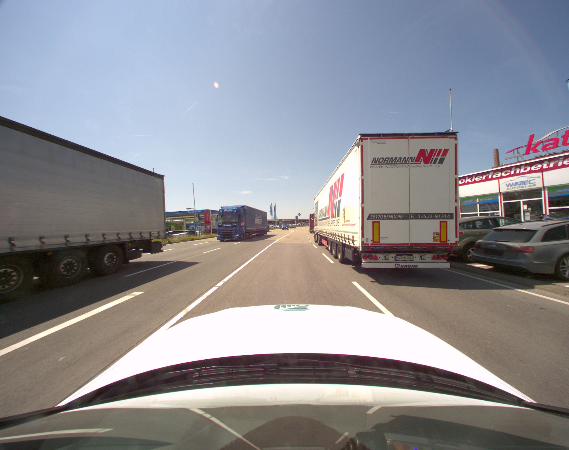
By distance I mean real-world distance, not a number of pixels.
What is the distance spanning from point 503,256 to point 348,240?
423 cm

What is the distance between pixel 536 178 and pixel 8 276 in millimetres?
23850

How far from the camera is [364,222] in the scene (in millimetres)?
5264

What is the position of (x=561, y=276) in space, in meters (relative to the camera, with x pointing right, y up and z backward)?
(6.90, -1.32, -5.38)

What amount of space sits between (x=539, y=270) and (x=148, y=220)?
12936 millimetres

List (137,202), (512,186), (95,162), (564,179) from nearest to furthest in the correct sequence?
1. (95,162)
2. (137,202)
3. (564,179)
4. (512,186)

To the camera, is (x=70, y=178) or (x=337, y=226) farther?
(x=337, y=226)

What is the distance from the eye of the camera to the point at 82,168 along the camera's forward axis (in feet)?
20.8

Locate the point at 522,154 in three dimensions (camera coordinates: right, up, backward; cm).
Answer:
(2007, 585, -1829)

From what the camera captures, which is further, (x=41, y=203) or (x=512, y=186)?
(x=512, y=186)

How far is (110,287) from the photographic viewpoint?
224 inches

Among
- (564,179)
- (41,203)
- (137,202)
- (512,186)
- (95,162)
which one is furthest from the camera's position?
(512,186)

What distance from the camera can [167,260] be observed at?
10196 millimetres

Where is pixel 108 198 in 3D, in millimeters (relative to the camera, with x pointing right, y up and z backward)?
(-6072, 826, -7179)

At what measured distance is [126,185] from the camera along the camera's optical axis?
7921mm

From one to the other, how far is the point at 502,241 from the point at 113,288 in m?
10.7

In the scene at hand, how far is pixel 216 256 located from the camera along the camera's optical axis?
11.3 meters

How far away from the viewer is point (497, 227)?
6619 millimetres

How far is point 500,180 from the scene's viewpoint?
15.1 meters

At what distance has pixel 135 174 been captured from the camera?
27.6 ft

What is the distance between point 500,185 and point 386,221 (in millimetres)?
16378

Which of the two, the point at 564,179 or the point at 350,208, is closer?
the point at 350,208

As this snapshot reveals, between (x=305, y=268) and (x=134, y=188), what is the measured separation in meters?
7.28
